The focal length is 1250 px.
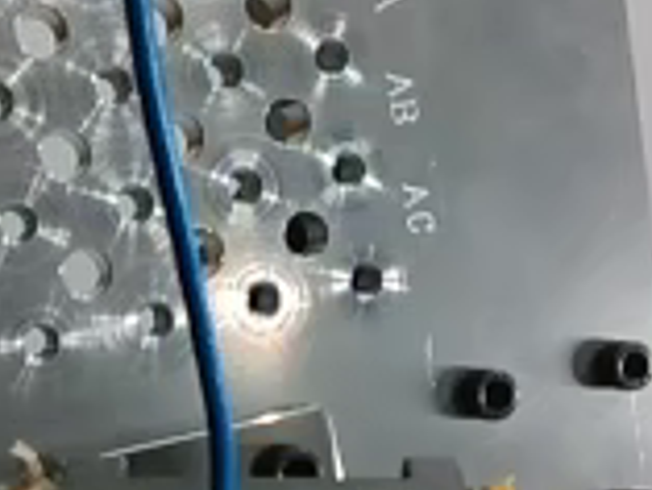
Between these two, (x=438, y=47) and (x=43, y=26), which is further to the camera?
(x=438, y=47)

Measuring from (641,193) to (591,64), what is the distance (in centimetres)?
2.6

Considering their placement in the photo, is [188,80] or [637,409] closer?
[188,80]

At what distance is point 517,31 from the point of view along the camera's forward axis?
0.238m

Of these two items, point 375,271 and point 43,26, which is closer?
point 43,26

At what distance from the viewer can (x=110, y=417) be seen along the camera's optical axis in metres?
0.206

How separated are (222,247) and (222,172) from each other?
0.50 inches

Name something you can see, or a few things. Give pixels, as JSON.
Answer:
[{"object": "blue cable", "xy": [168, 176]}]

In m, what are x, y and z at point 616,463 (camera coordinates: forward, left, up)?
(0.244, -0.056, -0.042)

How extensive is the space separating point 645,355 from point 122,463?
0.337ft

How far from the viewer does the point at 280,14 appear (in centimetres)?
22.1

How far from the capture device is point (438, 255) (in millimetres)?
231

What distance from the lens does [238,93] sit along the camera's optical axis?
21.7 centimetres

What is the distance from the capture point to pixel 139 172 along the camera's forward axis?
0.689 feet

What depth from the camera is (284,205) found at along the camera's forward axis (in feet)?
0.722

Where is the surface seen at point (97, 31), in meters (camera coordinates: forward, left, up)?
(0.208, 0.038, 0.035)

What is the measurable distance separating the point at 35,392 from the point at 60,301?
16mm

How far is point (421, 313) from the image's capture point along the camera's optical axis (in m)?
0.229
